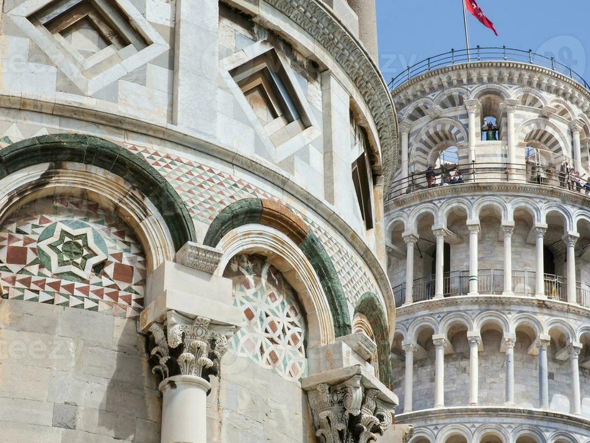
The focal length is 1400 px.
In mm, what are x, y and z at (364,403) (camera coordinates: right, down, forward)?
(740, 1954, 15050)

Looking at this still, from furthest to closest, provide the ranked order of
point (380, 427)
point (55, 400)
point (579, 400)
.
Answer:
point (579, 400), point (380, 427), point (55, 400)

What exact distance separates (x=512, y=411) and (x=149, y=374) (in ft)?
127

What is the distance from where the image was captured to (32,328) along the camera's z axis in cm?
1316

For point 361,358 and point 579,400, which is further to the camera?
point 579,400

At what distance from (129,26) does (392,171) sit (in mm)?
6235

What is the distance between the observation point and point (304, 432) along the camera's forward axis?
580 inches

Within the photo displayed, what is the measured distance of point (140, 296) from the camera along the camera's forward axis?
13.9 metres

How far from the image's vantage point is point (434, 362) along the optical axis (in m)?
53.9

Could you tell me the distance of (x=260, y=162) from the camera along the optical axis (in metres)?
15.2

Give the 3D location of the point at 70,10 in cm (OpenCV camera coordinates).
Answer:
(-242, -227, 1512)

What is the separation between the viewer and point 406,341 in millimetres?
53666

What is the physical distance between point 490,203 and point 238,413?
4262 cm

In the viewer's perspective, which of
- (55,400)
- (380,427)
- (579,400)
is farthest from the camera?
(579,400)

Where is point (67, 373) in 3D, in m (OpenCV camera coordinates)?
(-2.12, 1.41, 13.05)

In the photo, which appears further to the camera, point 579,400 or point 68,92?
point 579,400

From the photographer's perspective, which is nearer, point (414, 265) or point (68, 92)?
point (68, 92)

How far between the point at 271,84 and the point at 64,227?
143 inches

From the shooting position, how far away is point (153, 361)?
1349 centimetres

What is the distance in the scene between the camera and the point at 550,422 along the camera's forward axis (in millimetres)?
50965

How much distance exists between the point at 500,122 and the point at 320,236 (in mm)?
44657

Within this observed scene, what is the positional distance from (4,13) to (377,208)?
629 centimetres

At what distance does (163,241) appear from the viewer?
14.2 m
